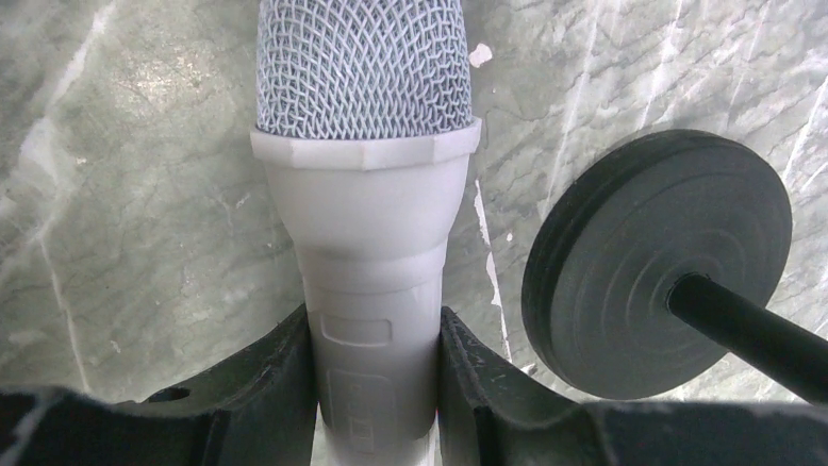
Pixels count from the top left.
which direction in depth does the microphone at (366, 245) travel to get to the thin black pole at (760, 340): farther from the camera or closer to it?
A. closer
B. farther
B. farther
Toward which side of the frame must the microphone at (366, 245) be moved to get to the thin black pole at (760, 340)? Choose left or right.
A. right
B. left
A. right
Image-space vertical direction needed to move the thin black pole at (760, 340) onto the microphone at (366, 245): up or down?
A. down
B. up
B. up
